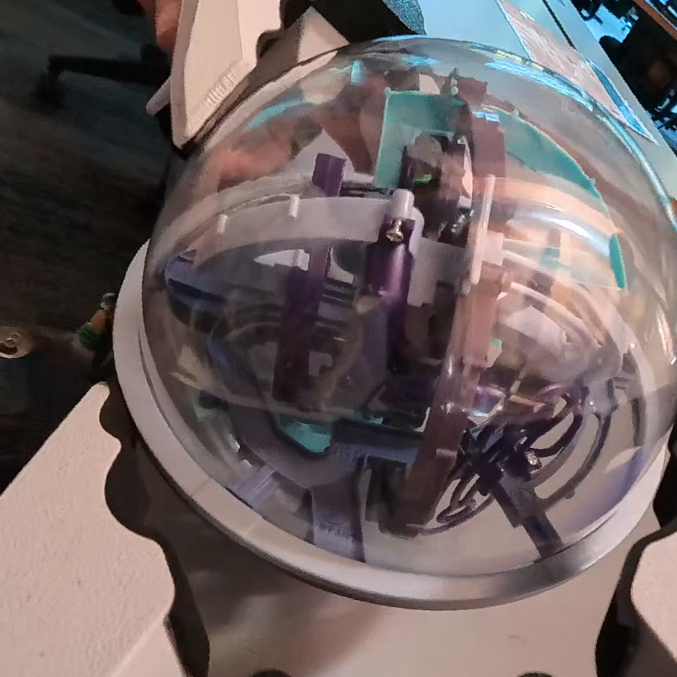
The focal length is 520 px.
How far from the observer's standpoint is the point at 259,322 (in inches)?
4.24

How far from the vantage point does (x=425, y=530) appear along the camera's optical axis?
0.325 feet

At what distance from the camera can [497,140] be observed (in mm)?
110

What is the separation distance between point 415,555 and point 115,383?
7.7cm

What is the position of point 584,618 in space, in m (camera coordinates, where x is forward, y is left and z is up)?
(0.223, -0.120, -0.137)

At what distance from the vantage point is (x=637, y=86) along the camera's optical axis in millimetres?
3232

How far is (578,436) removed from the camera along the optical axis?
0.322 ft

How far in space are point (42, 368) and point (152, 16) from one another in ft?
2.759

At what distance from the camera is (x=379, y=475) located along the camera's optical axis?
0.099m

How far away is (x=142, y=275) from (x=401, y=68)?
78 mm

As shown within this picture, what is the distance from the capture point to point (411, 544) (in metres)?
0.100

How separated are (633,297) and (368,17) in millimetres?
169

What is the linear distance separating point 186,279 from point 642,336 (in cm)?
9.6

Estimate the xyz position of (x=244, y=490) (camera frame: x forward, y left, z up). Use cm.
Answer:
(10.8, 1.9, -3.2)

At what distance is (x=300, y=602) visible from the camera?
0.175 meters

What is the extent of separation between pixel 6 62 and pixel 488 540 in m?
1.650

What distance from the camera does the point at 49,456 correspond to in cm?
9.9

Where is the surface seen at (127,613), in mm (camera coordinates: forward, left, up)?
(67, 27, -36)
